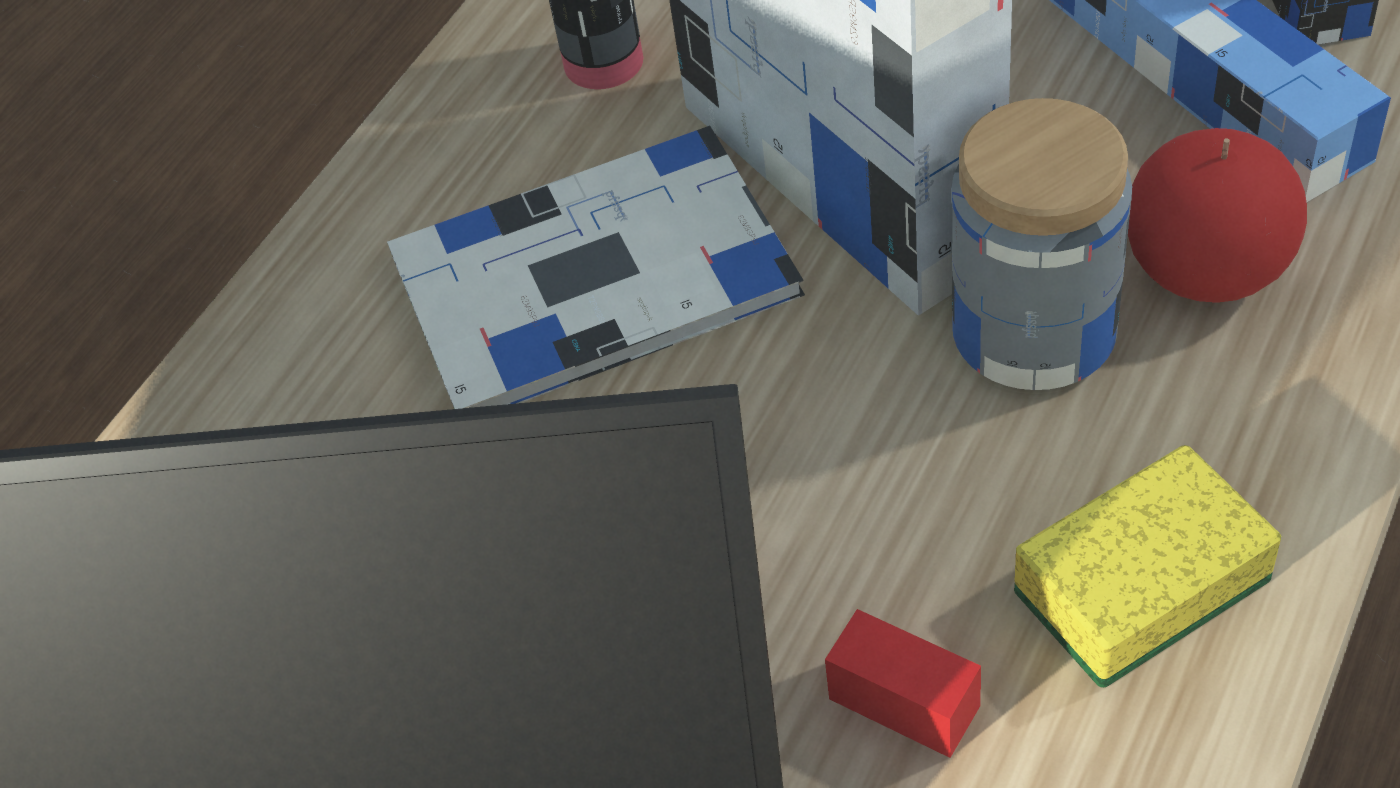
1. Can you tell how far the sponge at (1145, 564) is from the camera? Answer in centimeters.
72.7 centimeters.
2. How far is the block at (903, 682) from me, looking through this camera? Answer in centimeters.
Depth: 70.8 centimeters.
3. distance from the book at (592, 271) to the sponge at (1145, 564)? Answer in centimeters.
Around 30.3 centimeters.
4. how far is it the block at (903, 682) to the spot at (710, 28)
Answer in centimeters.
34.3 centimeters or so.
5. Estimate the camera's range to the jar at (1039, 242). Answer in centimeters.
The depth is 74.9 centimeters.
6. checking depth order, the spot at (1160, 227) or the spot at (1136, 43) nearer the camera?
Looks like the spot at (1160, 227).
7. How far off is the book at (592, 271) from whoever took this picture? Answer in centimeters.
Roughly 88.5 centimeters.
